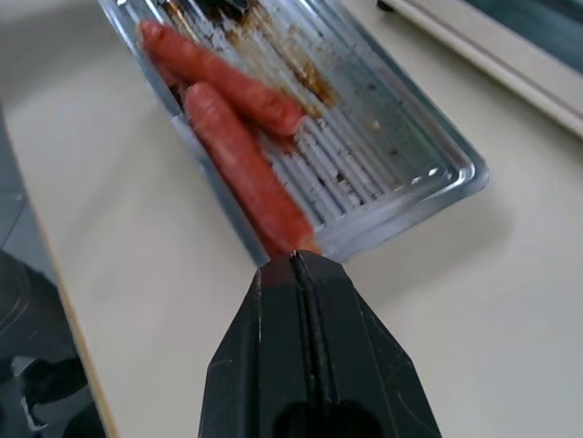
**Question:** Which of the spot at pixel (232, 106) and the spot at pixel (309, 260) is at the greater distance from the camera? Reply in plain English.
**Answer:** The more distant is the spot at pixel (232, 106).

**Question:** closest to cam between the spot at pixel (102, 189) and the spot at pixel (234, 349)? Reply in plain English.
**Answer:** The spot at pixel (234, 349) is in front.

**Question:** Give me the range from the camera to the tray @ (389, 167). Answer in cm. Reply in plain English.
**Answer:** I'd estimate 23.1 cm.

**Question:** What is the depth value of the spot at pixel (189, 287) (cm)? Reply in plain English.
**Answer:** I'd say 21.1 cm.

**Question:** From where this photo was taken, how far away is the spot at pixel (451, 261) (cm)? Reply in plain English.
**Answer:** I'd estimate 23.0 cm.

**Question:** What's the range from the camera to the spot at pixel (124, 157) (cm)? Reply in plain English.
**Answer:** Its depth is about 25.3 cm.

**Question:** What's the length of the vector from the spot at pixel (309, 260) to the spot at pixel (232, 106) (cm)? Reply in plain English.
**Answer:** approx 16.4 cm

